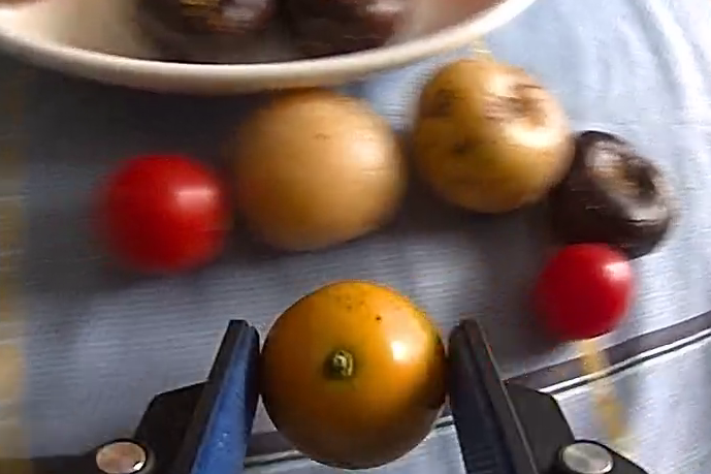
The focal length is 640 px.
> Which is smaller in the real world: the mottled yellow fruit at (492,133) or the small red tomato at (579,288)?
small red tomato
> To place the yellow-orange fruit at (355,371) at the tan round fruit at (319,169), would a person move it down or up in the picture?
up
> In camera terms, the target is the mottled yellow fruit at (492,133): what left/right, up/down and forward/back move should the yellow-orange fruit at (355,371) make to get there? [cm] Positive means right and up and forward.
(3.5, 4.4, 5.3)
